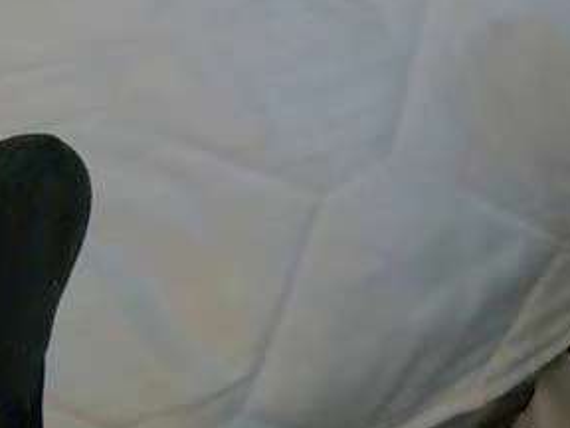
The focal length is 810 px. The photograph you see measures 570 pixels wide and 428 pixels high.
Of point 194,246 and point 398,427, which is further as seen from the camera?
point 398,427

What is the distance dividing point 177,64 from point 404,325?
144mm

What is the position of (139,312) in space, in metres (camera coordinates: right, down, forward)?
(-0.053, 0.036, 0.303)

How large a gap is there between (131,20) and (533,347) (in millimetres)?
237

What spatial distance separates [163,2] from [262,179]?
96 mm

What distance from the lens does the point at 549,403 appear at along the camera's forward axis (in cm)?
46.7

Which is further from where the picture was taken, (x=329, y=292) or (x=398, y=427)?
(x=398, y=427)

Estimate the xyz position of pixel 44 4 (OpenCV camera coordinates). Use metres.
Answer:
(-0.107, -0.093, 0.349)

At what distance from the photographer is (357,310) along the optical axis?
32.6 cm

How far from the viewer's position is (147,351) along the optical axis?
11.89 inches

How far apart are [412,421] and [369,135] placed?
0.132 m

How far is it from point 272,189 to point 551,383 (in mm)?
237

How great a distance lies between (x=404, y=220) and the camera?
0.329 meters

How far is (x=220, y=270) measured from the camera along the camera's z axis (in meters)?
0.311

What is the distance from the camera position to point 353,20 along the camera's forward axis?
13.72 inches

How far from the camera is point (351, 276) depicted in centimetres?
32.3

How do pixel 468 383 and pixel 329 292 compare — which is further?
pixel 468 383

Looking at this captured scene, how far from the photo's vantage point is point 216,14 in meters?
0.347

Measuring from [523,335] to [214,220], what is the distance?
160 mm

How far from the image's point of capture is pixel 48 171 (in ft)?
0.299

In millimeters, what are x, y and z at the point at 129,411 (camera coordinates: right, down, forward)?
(-56, 71, 300)
